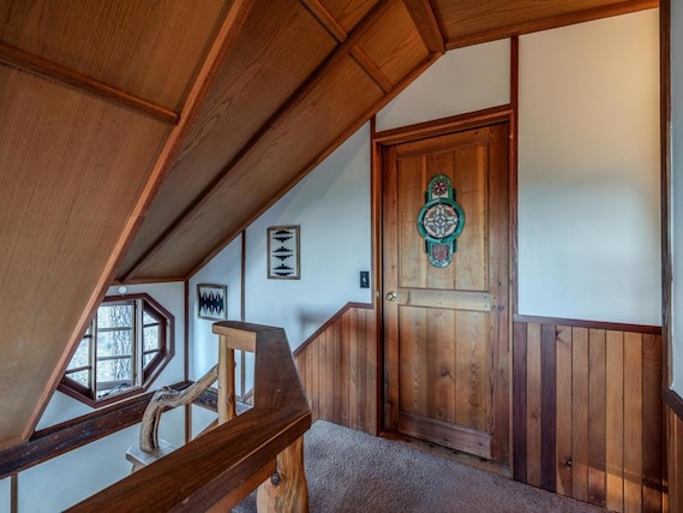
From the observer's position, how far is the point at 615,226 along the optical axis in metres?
1.63

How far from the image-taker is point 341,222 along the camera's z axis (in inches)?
96.2

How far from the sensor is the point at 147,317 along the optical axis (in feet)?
10.9

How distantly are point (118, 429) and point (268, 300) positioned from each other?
66.7 inches

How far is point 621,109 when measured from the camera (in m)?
1.62

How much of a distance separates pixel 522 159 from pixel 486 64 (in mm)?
594

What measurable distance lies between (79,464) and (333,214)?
2.79 m

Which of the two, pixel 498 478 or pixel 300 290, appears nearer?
pixel 498 478

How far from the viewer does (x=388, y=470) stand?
1.90 meters

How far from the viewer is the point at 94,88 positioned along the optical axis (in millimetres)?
1241

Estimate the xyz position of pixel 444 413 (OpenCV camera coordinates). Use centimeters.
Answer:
(64, 98, 216)

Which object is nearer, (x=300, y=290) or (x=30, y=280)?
(x=30, y=280)

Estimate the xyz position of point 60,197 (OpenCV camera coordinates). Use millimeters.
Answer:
(-1142, -239, 1439)

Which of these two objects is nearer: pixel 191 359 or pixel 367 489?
pixel 367 489

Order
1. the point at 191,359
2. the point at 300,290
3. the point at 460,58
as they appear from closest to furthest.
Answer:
the point at 460,58
the point at 300,290
the point at 191,359

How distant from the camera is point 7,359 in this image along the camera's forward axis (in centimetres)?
186

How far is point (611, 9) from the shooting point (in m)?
1.63

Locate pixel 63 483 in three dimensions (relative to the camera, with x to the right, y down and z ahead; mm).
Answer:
(-2115, 1723, 2688)

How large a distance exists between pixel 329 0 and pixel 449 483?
2.36 metres

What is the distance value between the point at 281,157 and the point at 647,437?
2.43 m

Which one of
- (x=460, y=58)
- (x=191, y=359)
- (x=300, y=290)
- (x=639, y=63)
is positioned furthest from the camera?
(x=191, y=359)

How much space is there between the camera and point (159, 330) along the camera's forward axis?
3.41 meters

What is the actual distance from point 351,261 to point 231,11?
60.1 inches
